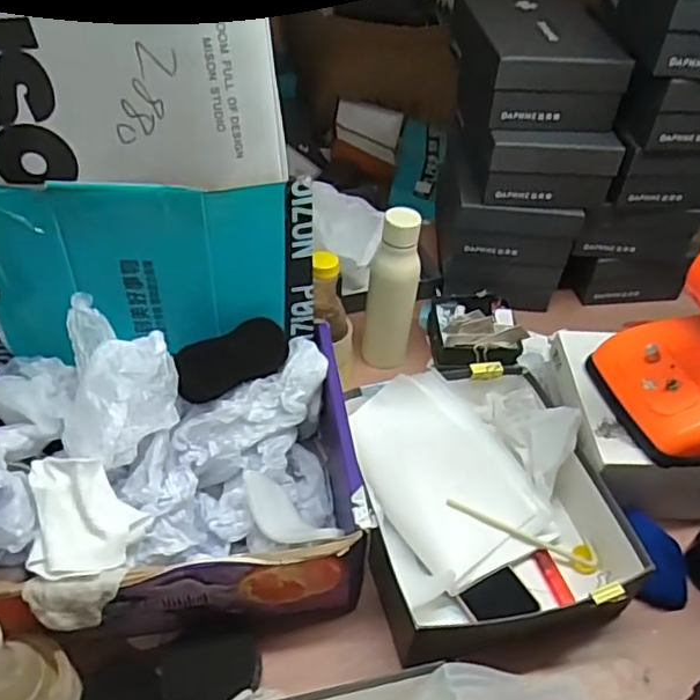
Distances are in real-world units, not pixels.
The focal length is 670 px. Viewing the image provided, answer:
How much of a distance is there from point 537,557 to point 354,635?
0.736ft

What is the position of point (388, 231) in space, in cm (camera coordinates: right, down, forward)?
(4.9, -14.9, 85.5)

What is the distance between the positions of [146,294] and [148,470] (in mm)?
189

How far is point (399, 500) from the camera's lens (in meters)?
0.76

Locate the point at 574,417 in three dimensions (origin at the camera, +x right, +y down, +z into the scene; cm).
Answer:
(25.7, 7.7, 75.9)

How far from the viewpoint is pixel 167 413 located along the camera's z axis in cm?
68.4

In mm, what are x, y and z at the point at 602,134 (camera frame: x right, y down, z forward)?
(343, -292, 917)

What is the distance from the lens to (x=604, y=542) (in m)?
0.73

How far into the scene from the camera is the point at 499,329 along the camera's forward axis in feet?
3.12

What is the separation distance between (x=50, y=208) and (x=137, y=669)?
0.44m

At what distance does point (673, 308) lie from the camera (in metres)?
0.99

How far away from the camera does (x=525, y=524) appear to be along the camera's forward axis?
75.1 centimetres

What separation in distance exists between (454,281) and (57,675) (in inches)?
29.50

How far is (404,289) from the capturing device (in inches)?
35.69

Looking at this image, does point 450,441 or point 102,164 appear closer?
point 102,164

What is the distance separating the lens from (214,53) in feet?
1.91

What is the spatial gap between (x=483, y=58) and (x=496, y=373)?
43.7 cm

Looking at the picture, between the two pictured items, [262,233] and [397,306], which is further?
[397,306]

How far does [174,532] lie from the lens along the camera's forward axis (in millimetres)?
616

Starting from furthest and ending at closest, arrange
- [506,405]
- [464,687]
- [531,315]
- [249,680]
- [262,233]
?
[531,315] → [506,405] → [262,233] → [249,680] → [464,687]

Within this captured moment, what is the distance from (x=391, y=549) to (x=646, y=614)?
286 millimetres

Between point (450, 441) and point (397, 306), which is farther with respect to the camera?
point (397, 306)

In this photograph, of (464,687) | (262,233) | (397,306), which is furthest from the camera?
(397,306)
